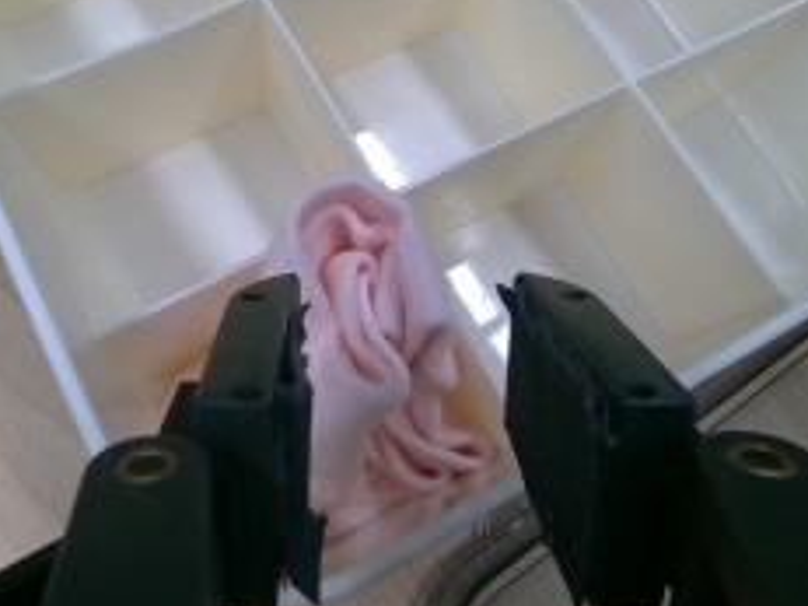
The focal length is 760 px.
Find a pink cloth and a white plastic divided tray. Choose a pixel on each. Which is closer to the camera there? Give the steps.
Pink cloth: pixel (390, 450), depth ≈ 14.1 cm
White plastic divided tray: pixel (694, 78), depth ≈ 19.1 cm
Comparison: 14.1 < 19.1
Closer: pink cloth
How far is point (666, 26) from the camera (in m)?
0.230
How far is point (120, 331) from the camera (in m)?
0.154
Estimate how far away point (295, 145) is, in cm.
20.7
